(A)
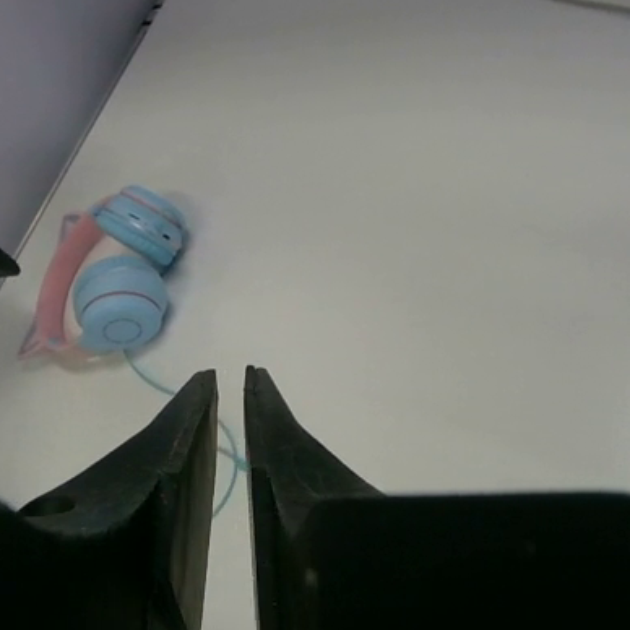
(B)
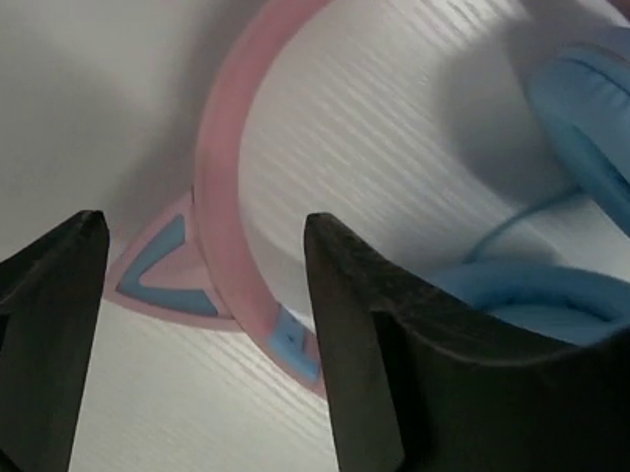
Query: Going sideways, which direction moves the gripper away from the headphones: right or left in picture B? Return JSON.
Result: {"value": "left"}
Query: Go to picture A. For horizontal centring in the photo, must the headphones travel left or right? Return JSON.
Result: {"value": "right"}
